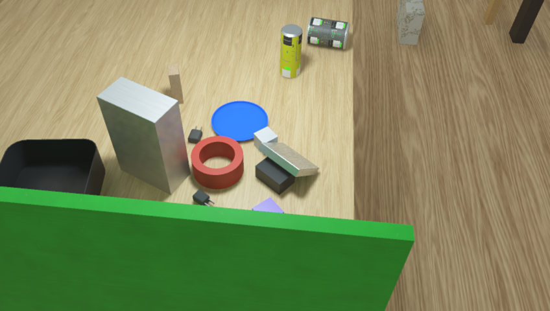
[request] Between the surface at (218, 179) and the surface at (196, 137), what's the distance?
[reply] ~0.148 m
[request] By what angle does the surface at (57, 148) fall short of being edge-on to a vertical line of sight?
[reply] ~0°
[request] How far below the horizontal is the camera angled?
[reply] ~48°
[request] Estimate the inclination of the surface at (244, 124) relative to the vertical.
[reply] ~90°
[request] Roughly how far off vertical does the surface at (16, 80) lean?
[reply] ~90°
